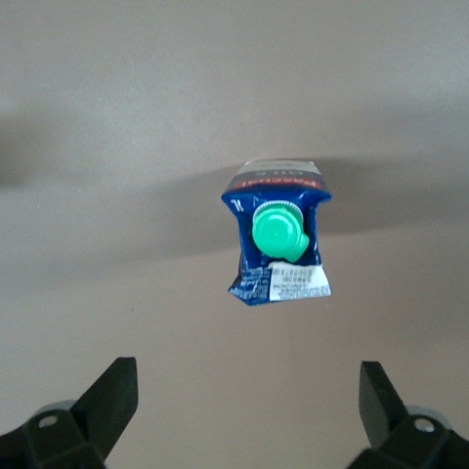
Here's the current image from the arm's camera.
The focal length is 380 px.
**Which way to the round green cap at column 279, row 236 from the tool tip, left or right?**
right

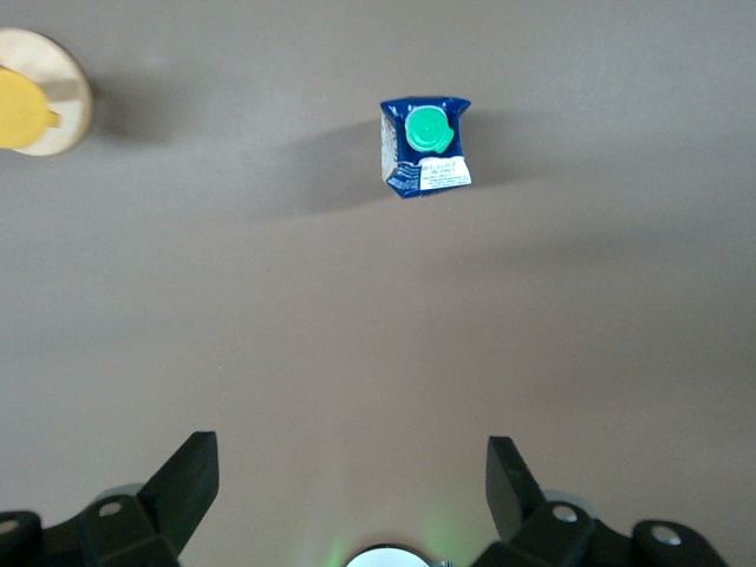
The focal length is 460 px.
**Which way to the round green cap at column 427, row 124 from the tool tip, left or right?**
right

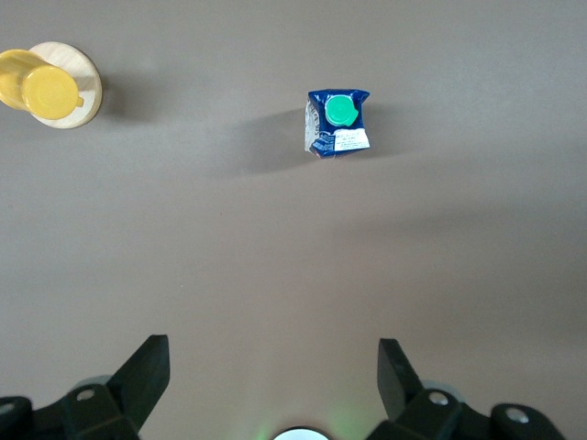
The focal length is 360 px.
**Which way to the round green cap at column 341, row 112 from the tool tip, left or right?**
right

